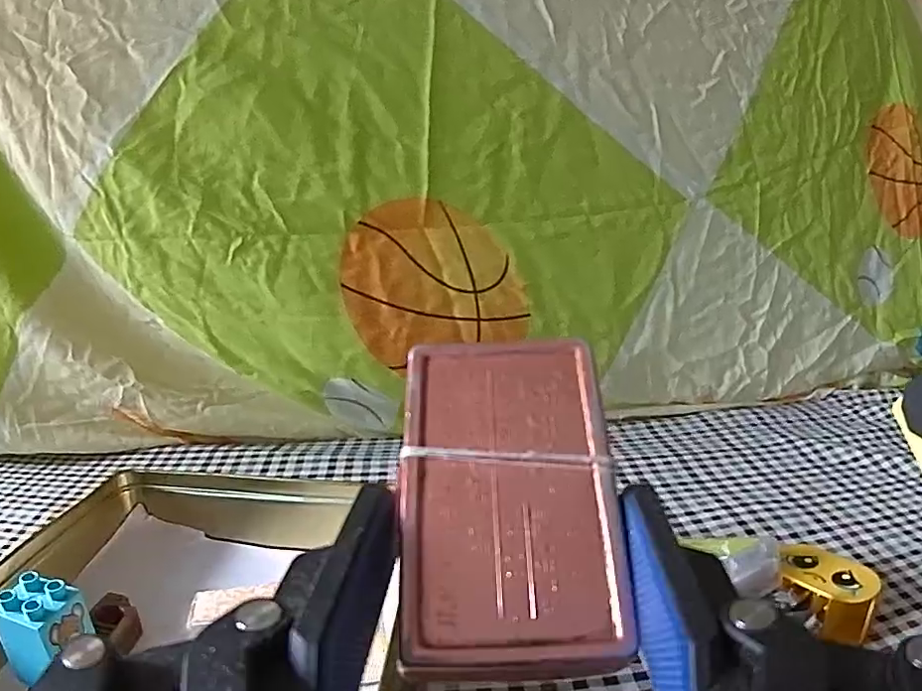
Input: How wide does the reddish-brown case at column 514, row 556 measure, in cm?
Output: 4 cm
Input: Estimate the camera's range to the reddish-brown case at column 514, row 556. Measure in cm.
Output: 11 cm
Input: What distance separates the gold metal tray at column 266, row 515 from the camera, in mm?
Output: 326 mm
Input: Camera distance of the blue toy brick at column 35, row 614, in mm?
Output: 156 mm
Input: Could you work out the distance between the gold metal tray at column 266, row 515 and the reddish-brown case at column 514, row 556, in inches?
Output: 11 in
